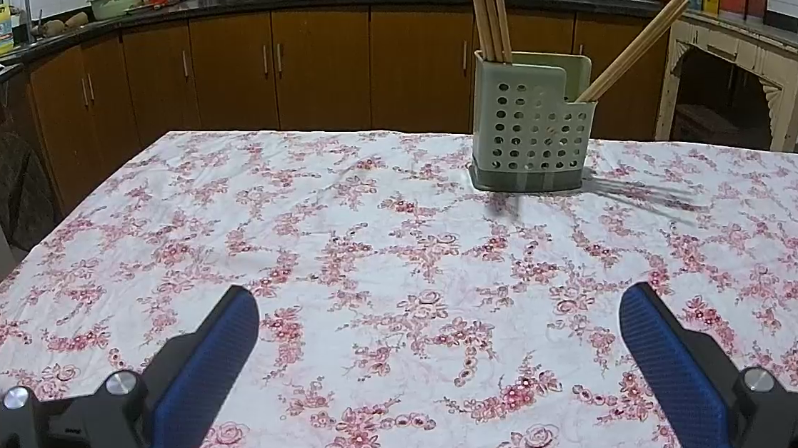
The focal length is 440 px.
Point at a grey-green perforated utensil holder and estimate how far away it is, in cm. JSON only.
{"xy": [531, 136], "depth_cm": 45.6}
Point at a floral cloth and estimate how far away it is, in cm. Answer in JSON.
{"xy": [440, 396], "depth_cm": 24.5}
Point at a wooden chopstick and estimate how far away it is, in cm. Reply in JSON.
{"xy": [678, 4], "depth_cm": 37.6}
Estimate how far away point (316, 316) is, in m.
0.302
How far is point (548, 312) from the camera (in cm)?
31.4
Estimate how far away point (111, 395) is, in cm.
6.0
